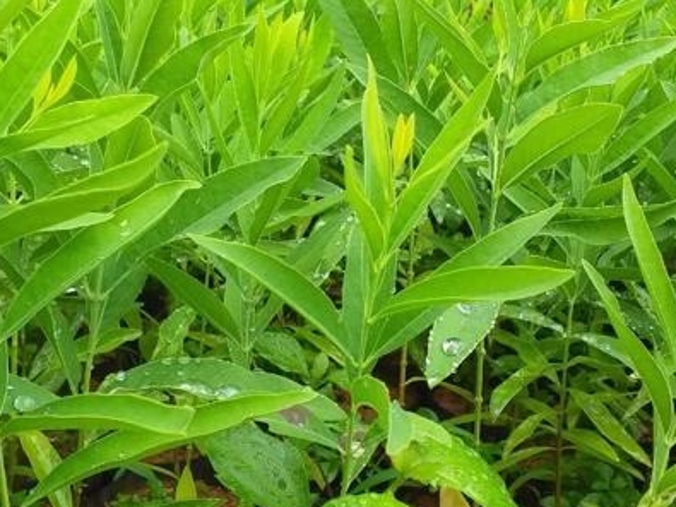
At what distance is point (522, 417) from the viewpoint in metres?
1.58

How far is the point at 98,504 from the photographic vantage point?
1.40m

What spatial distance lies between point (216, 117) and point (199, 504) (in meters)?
0.36

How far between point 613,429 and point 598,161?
0.30m

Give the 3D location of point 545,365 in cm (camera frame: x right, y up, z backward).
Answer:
(24, -13, -121)

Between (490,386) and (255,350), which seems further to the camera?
(490,386)

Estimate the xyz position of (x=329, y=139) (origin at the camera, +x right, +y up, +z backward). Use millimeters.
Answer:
(-10, 124, -1115)

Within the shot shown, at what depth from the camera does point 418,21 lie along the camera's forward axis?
1.12 meters

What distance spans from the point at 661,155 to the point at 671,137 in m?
0.04

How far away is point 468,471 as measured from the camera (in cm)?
75

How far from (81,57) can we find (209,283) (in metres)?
0.49

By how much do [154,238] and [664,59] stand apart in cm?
91

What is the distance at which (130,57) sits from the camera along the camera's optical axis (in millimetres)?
891

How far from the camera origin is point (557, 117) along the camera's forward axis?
891 millimetres

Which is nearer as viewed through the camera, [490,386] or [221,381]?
[221,381]

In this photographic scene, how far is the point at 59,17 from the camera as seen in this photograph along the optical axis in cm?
62

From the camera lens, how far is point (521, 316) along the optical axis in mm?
1138

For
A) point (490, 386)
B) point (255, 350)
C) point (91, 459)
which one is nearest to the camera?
point (91, 459)

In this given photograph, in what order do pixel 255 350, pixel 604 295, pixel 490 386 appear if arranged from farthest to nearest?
1. pixel 490 386
2. pixel 255 350
3. pixel 604 295

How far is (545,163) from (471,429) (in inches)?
25.6

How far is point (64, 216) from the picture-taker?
2.03 feet

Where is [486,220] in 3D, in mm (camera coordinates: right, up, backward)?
(161, 36, -1116)

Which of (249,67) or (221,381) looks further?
(249,67)
